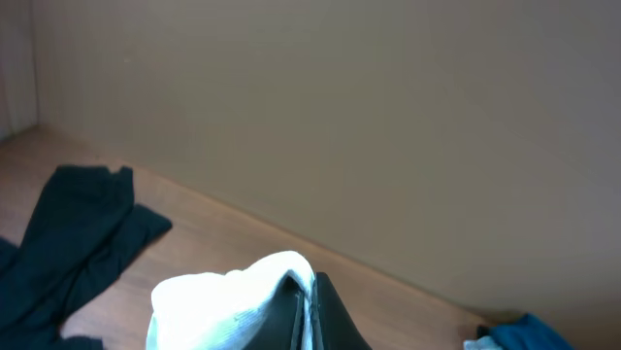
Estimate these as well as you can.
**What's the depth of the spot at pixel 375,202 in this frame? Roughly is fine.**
0.66 m from the camera.

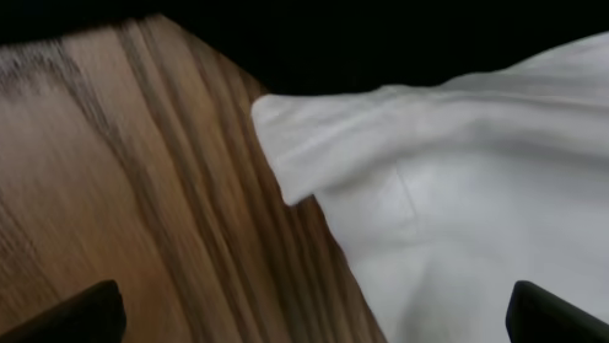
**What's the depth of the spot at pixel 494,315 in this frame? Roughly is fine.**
0.17 m from the camera.

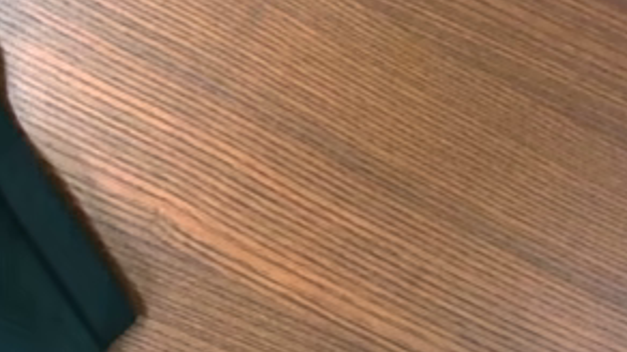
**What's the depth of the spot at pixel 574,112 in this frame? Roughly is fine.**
0.26 m from the camera.

